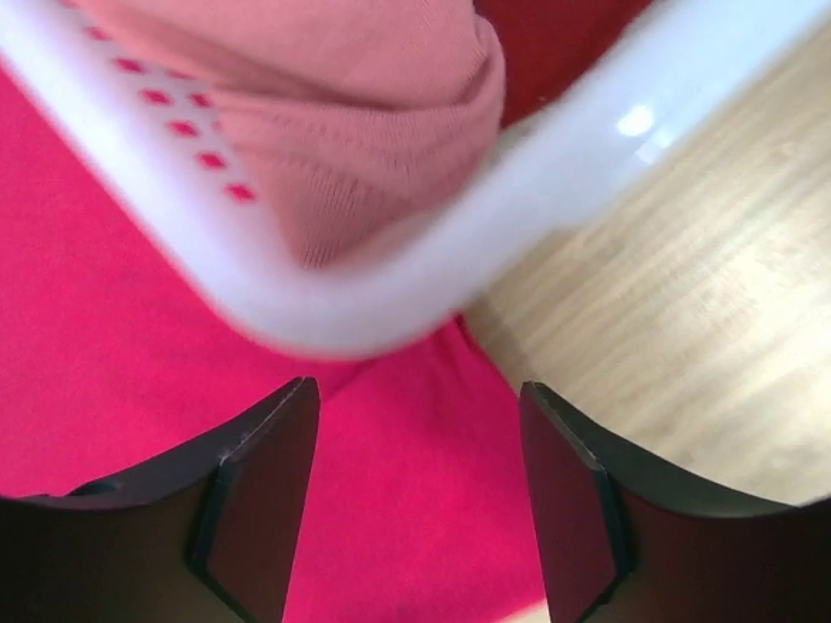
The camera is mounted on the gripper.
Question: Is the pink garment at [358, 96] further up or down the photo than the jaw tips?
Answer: up

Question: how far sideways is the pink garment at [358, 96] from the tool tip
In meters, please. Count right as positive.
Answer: -0.012

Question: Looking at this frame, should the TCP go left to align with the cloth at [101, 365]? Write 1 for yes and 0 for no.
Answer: 1

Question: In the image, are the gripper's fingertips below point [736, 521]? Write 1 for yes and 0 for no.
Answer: 0

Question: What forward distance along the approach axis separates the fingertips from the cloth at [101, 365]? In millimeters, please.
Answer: 73

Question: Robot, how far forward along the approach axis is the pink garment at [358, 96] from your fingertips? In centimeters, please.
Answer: 3.8

